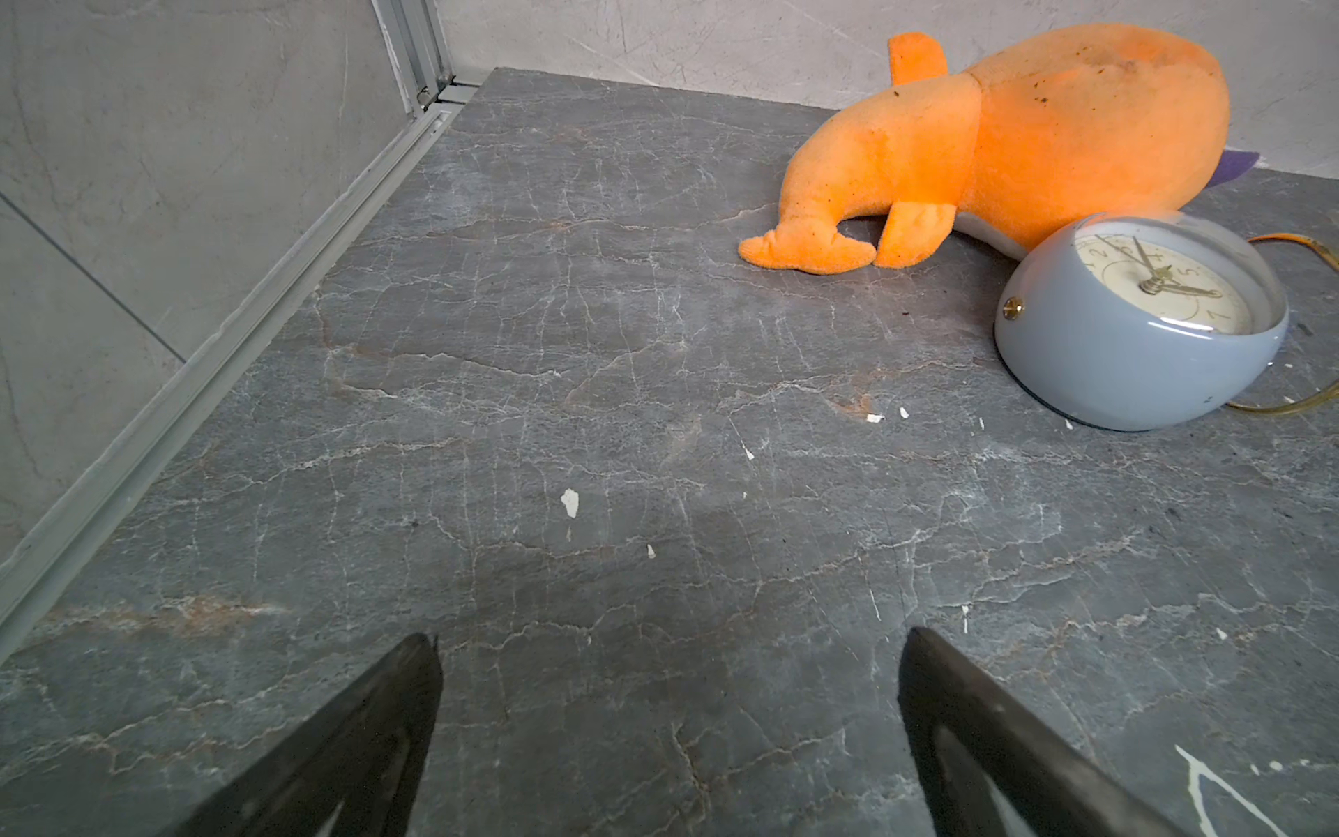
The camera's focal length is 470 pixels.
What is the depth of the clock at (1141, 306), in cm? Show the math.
Actual span ≈ 8.6 cm
Opposite edges: (1139, 217), (1144, 430)
Span in the image = sqrt((1144 - 1139)^2 + (430 - 217)^2) = 213 px
Depth = focal length * actual span / span in the image = 470 * 8.6 / 213 = 19.0 cm
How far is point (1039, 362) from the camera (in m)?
0.20
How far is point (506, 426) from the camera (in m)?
0.19
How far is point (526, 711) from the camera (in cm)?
13.5
